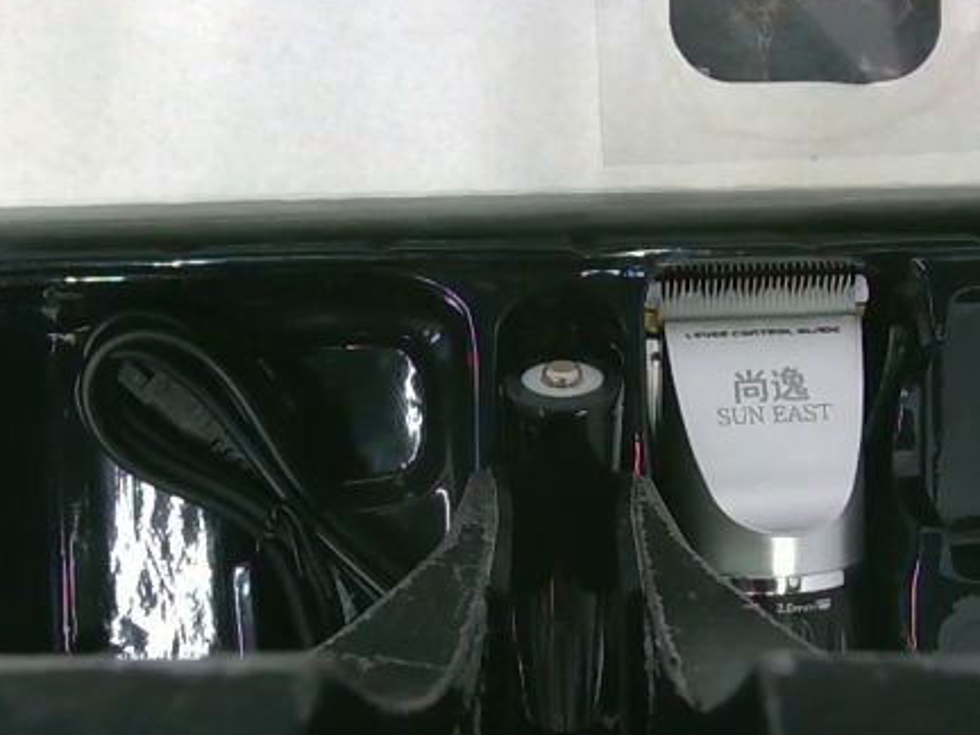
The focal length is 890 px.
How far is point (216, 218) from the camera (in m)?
0.147
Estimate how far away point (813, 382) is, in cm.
16.5
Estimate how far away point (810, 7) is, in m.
0.142
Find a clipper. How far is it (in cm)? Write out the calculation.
Location: (754, 341)
Endpoints: (652, 454), (860, 454)
Size in the image = 860 - 652 = 208 px
Physical size ≈ 3.8 cm
Depth = focal length * physical size / size in the image = 890 * 3.8 / 208 = 16.3 cm
